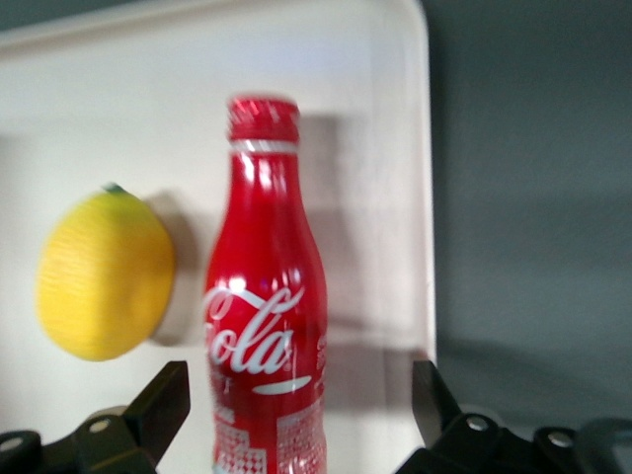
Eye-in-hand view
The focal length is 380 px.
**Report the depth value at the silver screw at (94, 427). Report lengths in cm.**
Somewhere near 9.4 centimeters.

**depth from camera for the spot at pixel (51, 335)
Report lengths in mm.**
Roughly 164 millimeters from the viewpoint.

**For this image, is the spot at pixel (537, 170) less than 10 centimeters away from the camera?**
no

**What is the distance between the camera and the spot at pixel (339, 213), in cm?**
The depth is 18.0 centimeters.

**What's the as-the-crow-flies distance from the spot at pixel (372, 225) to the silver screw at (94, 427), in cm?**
About 12.8 centimeters.

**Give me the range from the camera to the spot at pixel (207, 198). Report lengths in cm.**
Its depth is about 19.6 centimeters.

